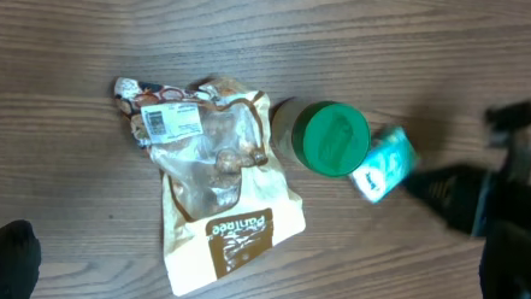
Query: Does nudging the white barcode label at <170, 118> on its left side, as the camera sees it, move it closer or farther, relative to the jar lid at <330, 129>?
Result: closer
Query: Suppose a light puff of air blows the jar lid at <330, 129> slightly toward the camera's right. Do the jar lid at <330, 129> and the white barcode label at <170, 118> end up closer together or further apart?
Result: further apart
